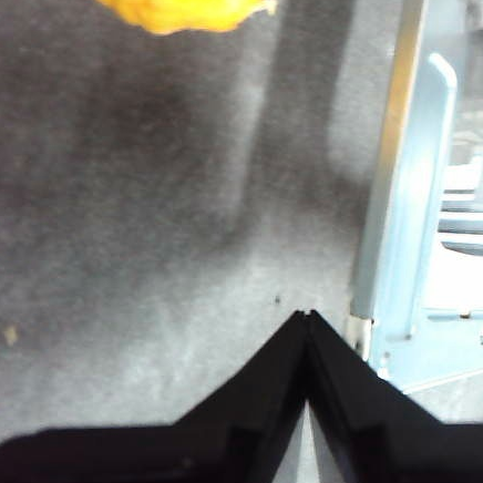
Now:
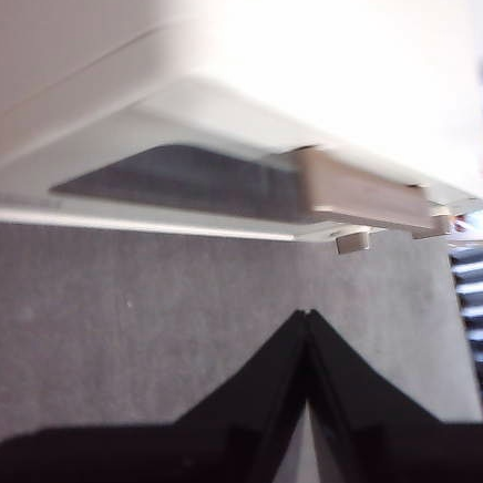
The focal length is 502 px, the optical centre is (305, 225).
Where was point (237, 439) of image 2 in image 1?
on the gripper
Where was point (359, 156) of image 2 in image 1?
out of view
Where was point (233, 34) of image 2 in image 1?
out of view
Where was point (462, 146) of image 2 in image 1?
out of view
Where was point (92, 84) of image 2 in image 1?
out of view
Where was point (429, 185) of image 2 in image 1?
out of view
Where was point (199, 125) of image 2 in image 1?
out of view
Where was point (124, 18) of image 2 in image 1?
out of view
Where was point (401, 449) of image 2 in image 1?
on the gripper
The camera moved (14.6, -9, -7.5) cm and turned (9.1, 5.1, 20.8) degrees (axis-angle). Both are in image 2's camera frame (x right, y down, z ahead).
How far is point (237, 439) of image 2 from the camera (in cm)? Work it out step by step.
In image 1: it moves with the camera, so can't triangulate
Depth ~ 6.0 cm
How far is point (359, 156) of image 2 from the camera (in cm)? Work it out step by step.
In image 1: out of view, so can't triangulate
Depth ~ 22.1 cm
